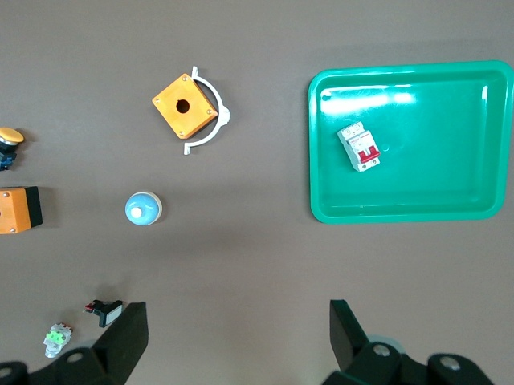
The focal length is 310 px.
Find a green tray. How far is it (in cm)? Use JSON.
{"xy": [450, 209], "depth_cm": 54.5}
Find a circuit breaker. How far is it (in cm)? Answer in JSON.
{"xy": [358, 147], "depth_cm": 48.7}
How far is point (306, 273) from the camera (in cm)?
59.9
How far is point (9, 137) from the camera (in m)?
0.545
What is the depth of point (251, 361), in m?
0.638
